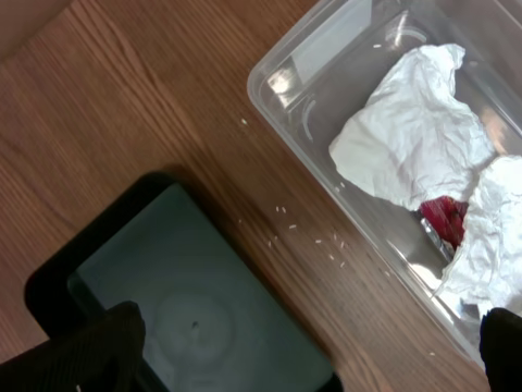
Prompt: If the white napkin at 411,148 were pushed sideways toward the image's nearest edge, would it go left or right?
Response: Right

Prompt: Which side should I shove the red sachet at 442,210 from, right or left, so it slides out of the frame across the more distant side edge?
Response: Right

